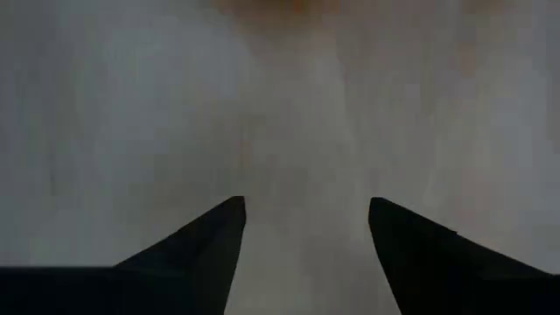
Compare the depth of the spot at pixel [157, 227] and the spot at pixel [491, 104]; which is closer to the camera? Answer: spot at pixel [157, 227]
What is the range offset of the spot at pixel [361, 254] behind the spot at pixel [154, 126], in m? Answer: 0.022
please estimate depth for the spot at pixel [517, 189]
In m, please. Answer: 0.167
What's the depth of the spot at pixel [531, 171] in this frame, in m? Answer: 0.168
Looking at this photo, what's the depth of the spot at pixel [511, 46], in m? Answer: 0.163
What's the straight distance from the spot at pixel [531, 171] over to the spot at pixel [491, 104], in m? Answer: 0.048
